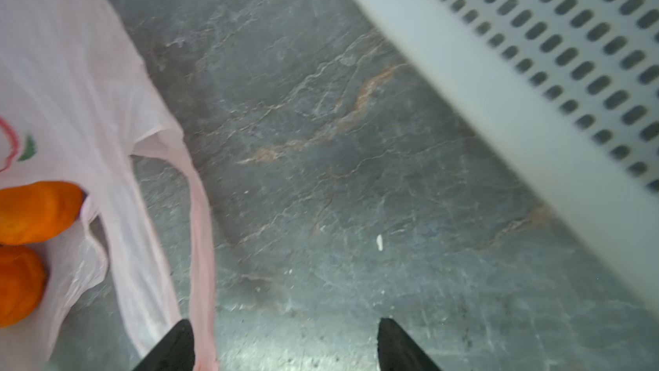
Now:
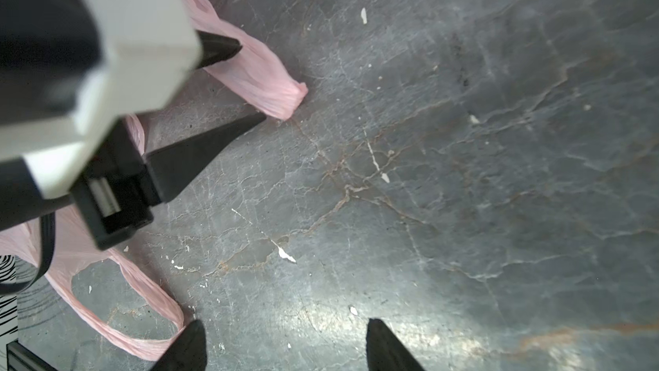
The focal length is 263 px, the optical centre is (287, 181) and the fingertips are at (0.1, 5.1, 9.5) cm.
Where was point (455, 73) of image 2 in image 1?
[461, 331]
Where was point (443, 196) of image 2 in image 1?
out of view
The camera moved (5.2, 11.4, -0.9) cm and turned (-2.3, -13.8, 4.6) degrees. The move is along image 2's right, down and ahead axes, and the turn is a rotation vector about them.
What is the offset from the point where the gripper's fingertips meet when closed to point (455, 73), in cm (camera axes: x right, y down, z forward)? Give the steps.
In image 1: (461, 331)
Lens distortion: small
Without the rotation = (461, 331) rotated by (2.3, 13.8, -4.6) degrees = (581, 330)
Shift in y = 330 - 73 = 257 px
Pixels from centre = 330 - 181 = 149 px
Depth = (focal length × move down - pixels from centre × move ahead) / shift = (263 × 11.4 - 149 × (-0.9)) / 257 = (2998.2 - (-134.1)) / 257 = 3132.3 / 257 = 12.2 cm
Right of the camera ≈ 7.8 cm
Down from the camera ≈ -4.7 cm
Offset = (right, down, depth) - fingertips = (7.8, -4.7, 12.2) - (0.1, 5.1, 9.5) = (7.7, -9.8, 2.7) cm
Would closing now pinch that exact spot? no
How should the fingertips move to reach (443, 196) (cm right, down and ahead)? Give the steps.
In image 1: out of view, so can't triangulate
Depth by eye ≈ 13.4 cm
Right of the camera = (x - centre x) × depth / focal length = (443 - 287) × 13.4 / 263 = 7.9 cm
Down from the camera = (y - centre y) × depth / focal length = (196 - 181) × 13.4 / 263 = 0.8 cm
Offset = (right, down, depth) - fingertips = (7.9, 0.8, 13.4) - (0.1, 5.1, 9.5) = (7.8, -4.3, 3.9) cm
Would closing now pinch that exact spot? no
